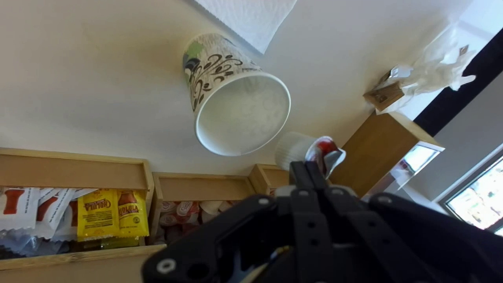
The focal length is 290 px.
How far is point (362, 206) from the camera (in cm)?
11.7
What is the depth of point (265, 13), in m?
0.313
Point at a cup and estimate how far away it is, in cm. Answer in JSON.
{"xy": [240, 96], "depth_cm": 32.1}
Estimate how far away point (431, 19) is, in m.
0.422
